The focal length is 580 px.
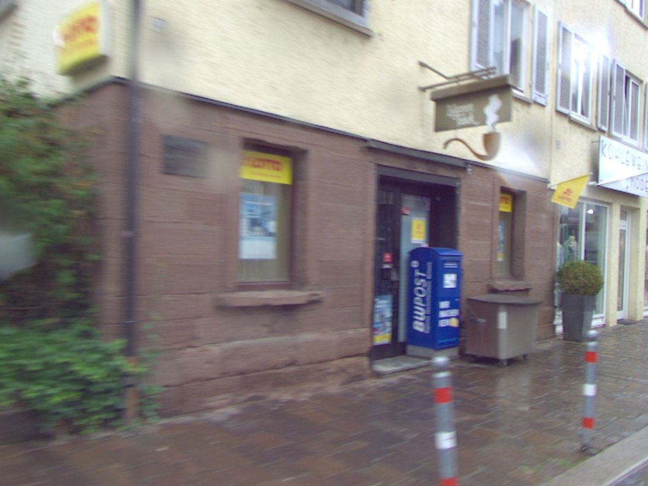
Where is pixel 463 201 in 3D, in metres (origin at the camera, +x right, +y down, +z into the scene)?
(1.86, -0.54, 7.95)

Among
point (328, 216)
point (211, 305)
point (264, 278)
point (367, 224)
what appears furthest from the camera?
point (367, 224)

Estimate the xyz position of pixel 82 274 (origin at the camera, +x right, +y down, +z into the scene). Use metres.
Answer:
(-1.98, 0.25, 4.67)

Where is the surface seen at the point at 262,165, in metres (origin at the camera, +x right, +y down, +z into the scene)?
(-0.61, -0.73, 5.71)

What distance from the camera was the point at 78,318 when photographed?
14.7 feet

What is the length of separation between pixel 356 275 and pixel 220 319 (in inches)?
72.6

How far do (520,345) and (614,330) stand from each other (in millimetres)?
5065

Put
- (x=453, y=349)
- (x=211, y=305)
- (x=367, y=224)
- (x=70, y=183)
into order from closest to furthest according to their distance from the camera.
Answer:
1. (x=70, y=183)
2. (x=211, y=305)
3. (x=367, y=224)
4. (x=453, y=349)

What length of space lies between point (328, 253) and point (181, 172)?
1.91 m

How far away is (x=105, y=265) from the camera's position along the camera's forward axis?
437 cm

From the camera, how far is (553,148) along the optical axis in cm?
990

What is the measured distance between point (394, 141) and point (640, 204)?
882cm

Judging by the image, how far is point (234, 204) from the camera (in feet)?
16.9

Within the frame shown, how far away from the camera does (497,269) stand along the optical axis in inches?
367

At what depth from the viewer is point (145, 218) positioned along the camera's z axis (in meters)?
4.52

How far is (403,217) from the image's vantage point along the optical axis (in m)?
7.69

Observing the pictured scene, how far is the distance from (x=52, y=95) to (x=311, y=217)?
2617 millimetres

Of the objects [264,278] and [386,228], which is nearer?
[264,278]

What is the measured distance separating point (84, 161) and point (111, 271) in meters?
0.96

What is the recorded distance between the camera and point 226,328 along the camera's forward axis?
203 inches

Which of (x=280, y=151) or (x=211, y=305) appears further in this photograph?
(x=280, y=151)

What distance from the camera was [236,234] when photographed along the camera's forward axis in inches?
204

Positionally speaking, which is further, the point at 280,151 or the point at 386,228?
the point at 386,228
